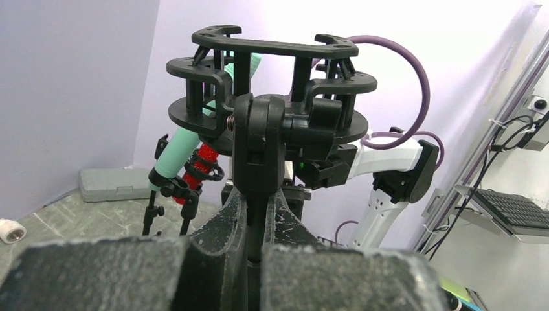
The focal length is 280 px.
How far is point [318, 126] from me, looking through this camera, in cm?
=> 10.5 cm
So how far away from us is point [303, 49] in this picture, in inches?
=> 4.3 in
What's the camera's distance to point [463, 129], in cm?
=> 80.2 cm
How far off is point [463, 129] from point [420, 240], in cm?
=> 35.9 cm
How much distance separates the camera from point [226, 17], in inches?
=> 31.8 in
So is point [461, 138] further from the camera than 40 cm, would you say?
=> yes
